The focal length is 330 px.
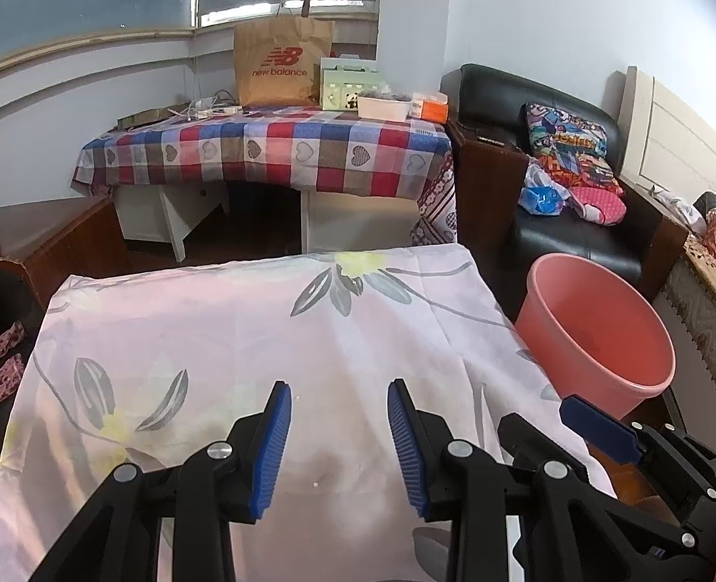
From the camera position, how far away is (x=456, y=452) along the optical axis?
7.4 cm

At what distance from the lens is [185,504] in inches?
2.04

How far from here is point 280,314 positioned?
29.2 cm

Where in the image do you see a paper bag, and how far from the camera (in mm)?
(280, 66), 965 mm

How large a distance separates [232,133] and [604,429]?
975mm

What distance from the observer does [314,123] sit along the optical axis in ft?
2.633

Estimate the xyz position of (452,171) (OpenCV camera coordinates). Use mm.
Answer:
(243, -307, 769)

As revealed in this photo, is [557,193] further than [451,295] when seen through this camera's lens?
Yes

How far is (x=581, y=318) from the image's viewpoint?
0.403 metres

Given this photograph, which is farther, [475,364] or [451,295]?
[451,295]

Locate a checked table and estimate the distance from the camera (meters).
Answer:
[265,156], 0.829 meters

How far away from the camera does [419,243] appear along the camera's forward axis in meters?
0.900

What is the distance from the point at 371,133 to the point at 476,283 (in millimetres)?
591

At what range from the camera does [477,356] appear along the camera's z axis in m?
0.271

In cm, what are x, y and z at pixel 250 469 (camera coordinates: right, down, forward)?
(-2.7, 4.5, 7.1)

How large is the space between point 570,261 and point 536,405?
0.241 meters

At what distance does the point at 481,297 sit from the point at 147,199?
1.170 meters

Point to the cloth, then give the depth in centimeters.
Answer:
(237, 340), 26.6 centimeters

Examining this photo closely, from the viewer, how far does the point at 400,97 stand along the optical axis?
0.932 meters

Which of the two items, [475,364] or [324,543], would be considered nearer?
[324,543]
